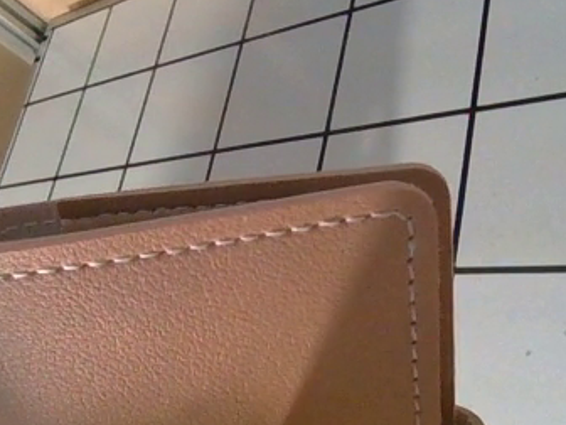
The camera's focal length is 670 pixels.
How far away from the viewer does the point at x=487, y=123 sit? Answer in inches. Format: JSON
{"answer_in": 15.3}

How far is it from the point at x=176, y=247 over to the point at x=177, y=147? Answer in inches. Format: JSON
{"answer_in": 18.5}

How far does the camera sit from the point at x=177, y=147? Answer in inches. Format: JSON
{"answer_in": 21.3}

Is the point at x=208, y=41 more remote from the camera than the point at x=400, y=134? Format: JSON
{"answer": true}

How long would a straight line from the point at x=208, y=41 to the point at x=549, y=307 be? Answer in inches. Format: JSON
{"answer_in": 14.7}

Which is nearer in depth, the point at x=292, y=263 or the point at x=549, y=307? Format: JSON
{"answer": "point at x=292, y=263"}

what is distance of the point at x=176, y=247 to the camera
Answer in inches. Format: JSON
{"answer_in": 3.1}

